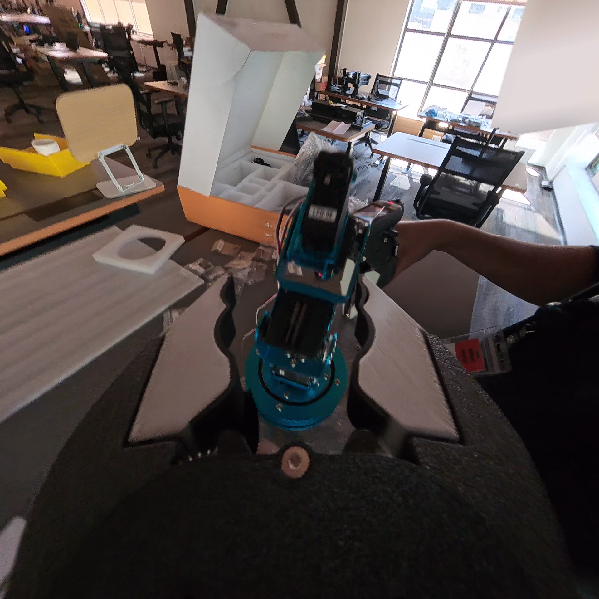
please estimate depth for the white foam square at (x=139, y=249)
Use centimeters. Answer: 51.5 cm or so.
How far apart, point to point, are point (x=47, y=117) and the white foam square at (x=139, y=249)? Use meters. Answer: I get 5.769 m.
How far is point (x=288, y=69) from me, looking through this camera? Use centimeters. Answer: 59.7 cm or so.
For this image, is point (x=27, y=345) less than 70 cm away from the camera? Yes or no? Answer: yes
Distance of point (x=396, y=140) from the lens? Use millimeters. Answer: About 2447 mm.
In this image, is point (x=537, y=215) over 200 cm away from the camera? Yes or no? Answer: yes
